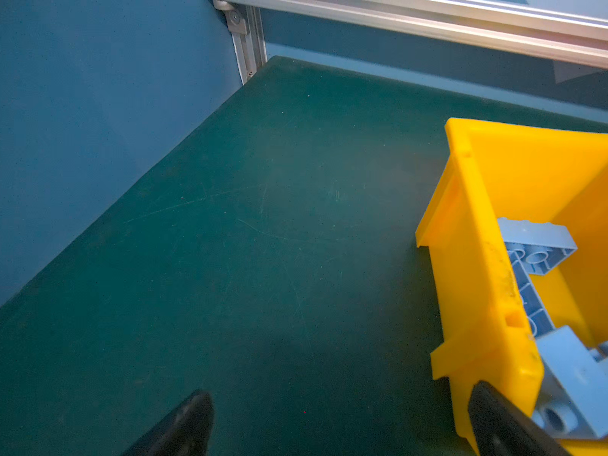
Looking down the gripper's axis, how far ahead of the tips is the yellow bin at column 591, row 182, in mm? 103 mm
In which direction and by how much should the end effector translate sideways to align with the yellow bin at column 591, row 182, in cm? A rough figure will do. 17 cm right
